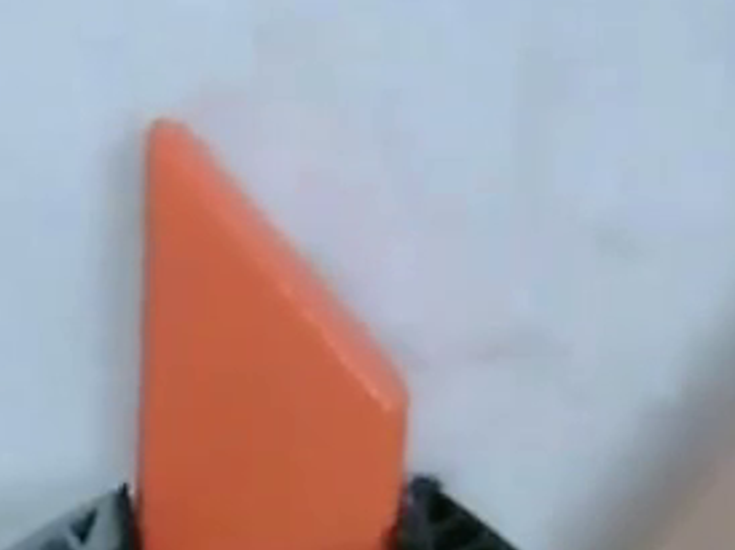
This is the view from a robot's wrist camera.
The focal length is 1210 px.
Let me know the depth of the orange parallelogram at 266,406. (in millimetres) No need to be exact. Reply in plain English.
Its depth is about 109 mm.
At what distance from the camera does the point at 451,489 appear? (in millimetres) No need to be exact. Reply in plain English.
I'd estimate 117 mm.
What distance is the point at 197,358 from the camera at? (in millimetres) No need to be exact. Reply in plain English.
Looks like 110 mm.
